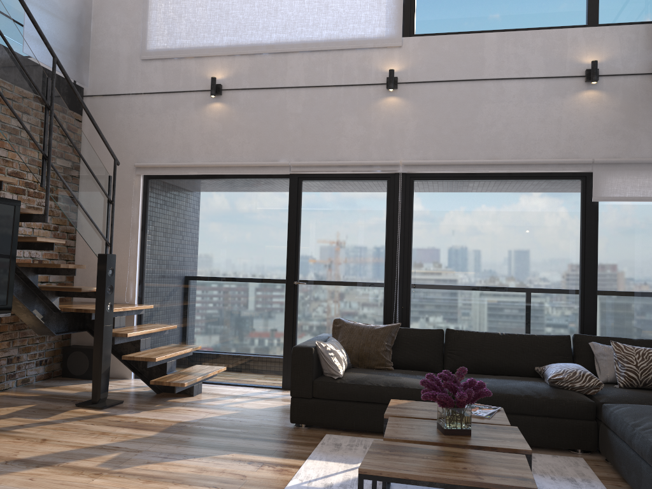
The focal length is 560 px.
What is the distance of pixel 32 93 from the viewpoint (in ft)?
12.5

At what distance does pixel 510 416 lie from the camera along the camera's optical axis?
12.1ft

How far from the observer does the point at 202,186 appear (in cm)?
561

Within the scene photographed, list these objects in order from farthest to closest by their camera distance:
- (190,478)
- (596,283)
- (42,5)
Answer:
(42,5)
(596,283)
(190,478)

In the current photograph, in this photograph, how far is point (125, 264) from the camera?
567 cm

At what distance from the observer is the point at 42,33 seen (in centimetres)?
381

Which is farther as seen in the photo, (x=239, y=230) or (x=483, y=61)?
(x=239, y=230)

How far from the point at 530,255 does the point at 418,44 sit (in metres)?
2.16

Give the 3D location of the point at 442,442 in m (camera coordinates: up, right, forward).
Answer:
(-0.85, 0.52, 2.54)

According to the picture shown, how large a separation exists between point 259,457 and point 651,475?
80.8 inches

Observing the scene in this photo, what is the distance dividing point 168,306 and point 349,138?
243 cm

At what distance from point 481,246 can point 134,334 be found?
3.11 m

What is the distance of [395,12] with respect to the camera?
17.1 ft

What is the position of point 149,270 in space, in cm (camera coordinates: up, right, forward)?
(-17, -177, 568)

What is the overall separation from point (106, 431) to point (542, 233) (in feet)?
12.5

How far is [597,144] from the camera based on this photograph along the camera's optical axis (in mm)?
4804

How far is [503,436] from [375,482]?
2.16 feet

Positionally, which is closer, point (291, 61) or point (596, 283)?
point (596, 283)

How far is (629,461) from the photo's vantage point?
297 cm

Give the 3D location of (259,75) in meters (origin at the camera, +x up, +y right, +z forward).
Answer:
(1.72, -0.64, 5.47)

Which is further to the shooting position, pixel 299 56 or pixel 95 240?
pixel 299 56

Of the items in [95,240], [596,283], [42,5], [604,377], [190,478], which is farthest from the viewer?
[42,5]

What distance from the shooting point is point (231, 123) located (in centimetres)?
550
